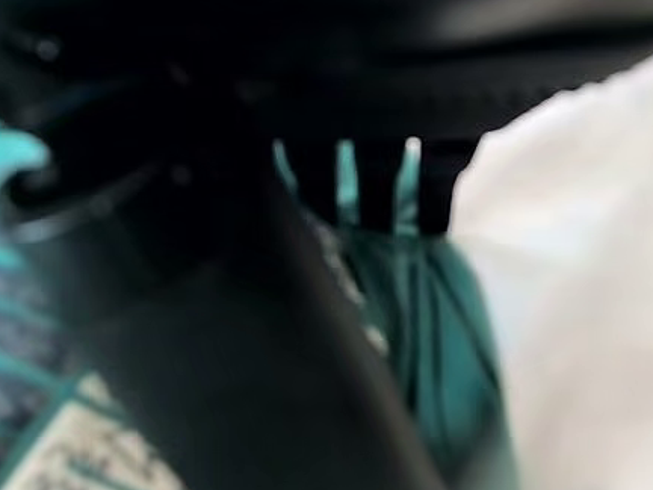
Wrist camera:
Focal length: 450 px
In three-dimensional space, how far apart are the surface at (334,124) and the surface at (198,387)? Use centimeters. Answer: 4.4 cm
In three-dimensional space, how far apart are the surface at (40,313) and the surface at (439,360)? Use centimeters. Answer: 10.2 cm
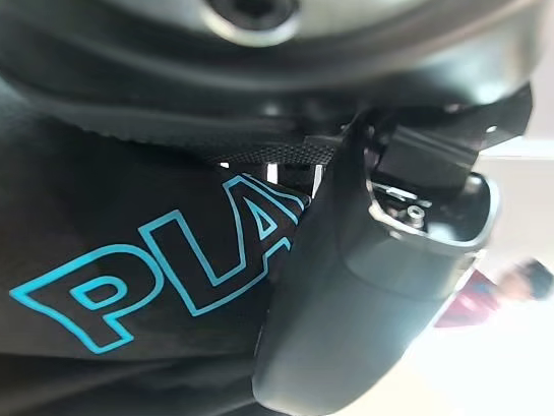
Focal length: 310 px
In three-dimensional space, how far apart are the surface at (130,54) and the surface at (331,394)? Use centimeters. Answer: 8.1 cm
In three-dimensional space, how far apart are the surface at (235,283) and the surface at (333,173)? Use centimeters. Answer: 5.1 cm
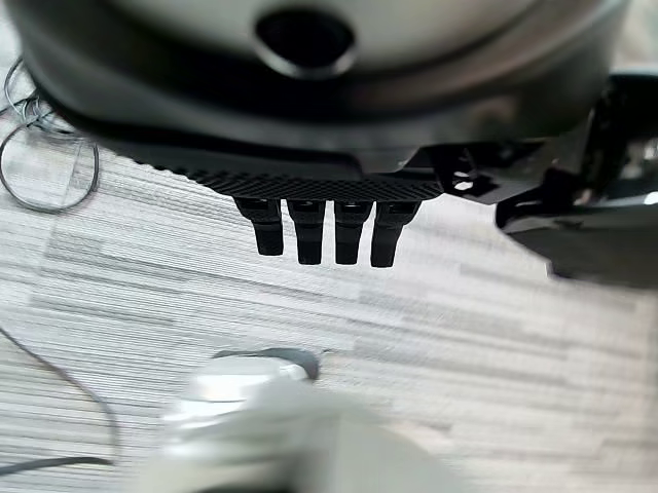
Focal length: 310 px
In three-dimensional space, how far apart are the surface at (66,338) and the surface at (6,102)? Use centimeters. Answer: 40.7 cm
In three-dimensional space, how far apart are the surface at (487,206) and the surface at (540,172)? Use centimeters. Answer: 77.7 cm
